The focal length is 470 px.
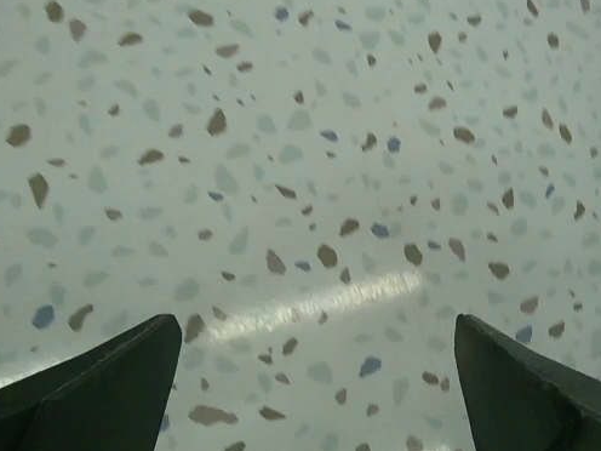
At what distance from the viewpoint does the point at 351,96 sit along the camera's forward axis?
0.417 m

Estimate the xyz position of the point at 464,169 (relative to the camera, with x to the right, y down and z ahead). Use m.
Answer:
(0.146, -0.050, 0.410)

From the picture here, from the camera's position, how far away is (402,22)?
45.6cm

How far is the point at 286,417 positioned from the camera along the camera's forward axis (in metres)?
0.318

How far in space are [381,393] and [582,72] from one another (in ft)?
1.296

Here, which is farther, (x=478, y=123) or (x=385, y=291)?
(x=478, y=123)

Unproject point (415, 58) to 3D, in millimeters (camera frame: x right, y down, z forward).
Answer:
(108, -156, 443)

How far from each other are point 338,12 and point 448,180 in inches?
7.43

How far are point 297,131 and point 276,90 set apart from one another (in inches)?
1.63

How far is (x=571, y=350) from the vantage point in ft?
1.204

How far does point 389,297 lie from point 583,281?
182 millimetres

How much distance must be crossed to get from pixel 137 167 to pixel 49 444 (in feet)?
0.989

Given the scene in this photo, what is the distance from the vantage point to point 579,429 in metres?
0.069

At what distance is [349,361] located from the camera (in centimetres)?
33.7

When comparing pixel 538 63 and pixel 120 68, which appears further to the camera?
pixel 538 63

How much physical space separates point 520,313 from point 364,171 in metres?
0.174

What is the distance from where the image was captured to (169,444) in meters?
0.303

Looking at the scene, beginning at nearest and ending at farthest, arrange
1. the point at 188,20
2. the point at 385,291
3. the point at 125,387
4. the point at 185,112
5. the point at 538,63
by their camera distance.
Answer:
the point at 125,387, the point at 385,291, the point at 185,112, the point at 188,20, the point at 538,63

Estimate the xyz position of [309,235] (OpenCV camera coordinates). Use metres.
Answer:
(0.008, 0.008, 0.366)

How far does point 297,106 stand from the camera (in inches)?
15.93

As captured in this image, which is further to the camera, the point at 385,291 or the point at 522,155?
the point at 522,155

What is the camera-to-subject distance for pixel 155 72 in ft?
1.294

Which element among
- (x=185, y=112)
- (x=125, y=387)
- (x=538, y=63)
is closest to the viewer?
(x=125, y=387)
